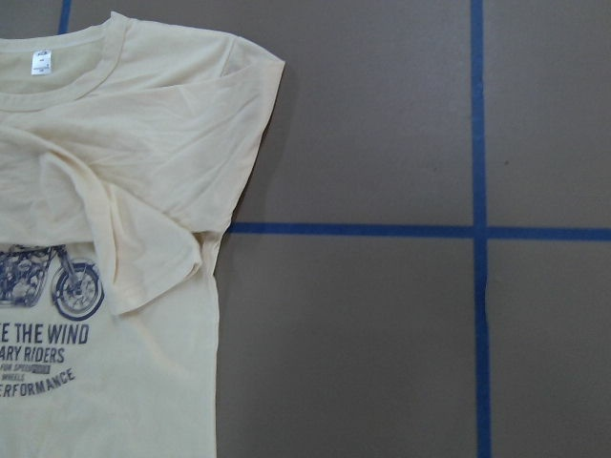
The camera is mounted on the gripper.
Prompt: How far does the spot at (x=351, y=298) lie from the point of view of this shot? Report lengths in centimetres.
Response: 35

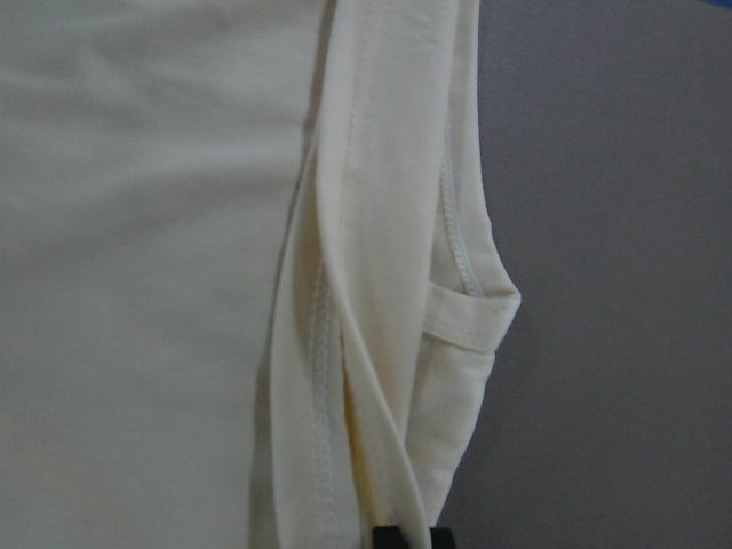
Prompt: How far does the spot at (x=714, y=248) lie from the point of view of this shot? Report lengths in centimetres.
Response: 21

